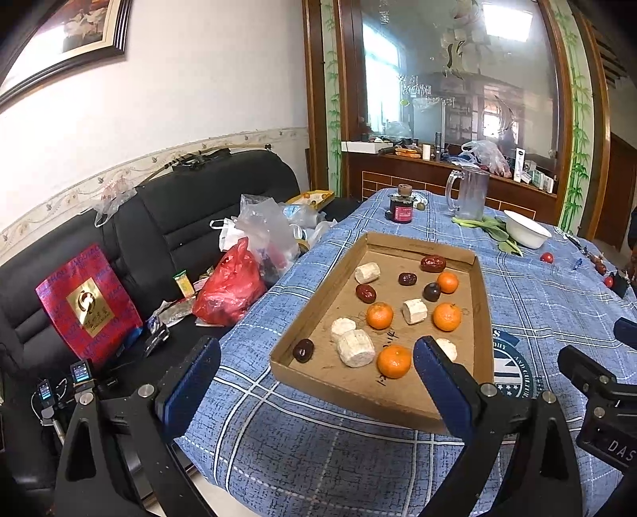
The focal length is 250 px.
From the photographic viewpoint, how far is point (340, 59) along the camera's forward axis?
1029mm

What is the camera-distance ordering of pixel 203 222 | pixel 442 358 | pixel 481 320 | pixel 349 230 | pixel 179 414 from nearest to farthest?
pixel 179 414
pixel 442 358
pixel 481 320
pixel 349 230
pixel 203 222

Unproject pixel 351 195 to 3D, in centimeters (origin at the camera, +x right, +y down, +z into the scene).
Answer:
(20.9, -44.6, 146.0)

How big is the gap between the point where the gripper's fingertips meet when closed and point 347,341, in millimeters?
110

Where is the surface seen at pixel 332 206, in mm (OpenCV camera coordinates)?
(82, -330, 1305)

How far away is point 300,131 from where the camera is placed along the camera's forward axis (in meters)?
1.637

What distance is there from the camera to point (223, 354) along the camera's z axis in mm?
235

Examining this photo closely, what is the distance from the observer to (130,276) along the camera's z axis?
2.396 feet

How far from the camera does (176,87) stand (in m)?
0.858

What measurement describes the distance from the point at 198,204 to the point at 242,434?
3.347 feet

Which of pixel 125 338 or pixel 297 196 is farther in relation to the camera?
pixel 297 196

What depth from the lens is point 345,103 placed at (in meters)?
1.170

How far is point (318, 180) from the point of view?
1611 millimetres

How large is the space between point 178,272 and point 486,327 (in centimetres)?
99.2

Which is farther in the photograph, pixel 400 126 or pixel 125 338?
pixel 400 126

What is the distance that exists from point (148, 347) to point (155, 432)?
2.566 feet

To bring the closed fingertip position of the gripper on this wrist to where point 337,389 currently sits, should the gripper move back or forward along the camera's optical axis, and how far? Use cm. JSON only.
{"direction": "forward", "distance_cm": 4.9}

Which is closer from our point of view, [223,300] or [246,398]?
[246,398]

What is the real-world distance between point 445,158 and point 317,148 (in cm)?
82.0

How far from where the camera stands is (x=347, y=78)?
3.583ft

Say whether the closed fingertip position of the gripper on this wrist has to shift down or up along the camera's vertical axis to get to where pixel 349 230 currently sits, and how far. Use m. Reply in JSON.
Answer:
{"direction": "up", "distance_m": 0.111}

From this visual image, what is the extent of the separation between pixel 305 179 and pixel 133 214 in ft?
4.138

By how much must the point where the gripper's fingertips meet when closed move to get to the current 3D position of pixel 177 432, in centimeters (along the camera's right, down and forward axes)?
(-4.6, 1.9, -7.4)

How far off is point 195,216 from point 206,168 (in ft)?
0.877

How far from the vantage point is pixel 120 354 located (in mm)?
584

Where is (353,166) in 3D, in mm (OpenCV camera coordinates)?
(212, -597, 1354)

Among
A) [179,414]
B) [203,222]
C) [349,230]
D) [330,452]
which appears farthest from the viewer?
[203,222]
